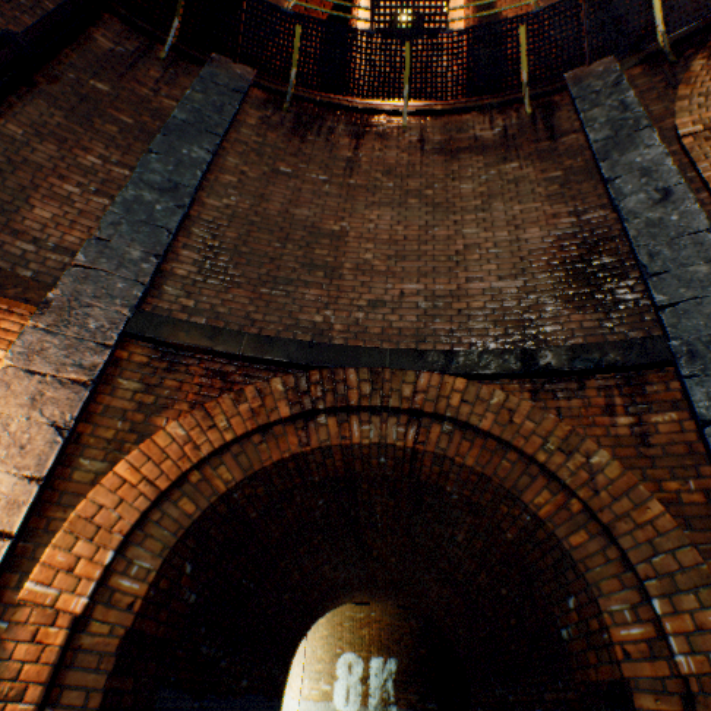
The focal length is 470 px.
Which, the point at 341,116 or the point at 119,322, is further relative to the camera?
the point at 341,116

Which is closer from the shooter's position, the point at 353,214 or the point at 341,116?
the point at 353,214

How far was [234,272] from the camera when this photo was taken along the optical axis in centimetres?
510

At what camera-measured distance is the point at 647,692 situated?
114 inches

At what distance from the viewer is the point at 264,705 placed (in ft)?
32.5

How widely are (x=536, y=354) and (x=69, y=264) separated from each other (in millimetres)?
4519

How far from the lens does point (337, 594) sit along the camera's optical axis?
1253cm

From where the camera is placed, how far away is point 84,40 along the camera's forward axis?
6081mm

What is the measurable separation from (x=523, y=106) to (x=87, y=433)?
23.6ft

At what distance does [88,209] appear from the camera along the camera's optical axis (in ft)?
16.2

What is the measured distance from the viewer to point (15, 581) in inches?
127

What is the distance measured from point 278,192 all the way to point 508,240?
2.95 meters

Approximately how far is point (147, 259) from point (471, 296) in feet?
11.0

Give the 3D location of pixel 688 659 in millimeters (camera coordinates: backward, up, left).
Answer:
(-2794, -1771, -1955)

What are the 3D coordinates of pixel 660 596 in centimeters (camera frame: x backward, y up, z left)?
(-300, -151, -193)

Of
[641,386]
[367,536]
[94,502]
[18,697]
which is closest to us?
[18,697]

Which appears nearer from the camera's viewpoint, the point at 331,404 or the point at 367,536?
the point at 331,404

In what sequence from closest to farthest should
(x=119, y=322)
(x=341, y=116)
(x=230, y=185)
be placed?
(x=119, y=322) → (x=230, y=185) → (x=341, y=116)

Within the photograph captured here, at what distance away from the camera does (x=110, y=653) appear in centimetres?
318

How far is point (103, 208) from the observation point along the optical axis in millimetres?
5025

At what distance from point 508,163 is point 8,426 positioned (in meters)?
6.22

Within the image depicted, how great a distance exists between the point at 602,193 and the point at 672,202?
864 millimetres

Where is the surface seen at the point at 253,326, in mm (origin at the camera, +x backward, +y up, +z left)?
(-4754, 303, 1025)
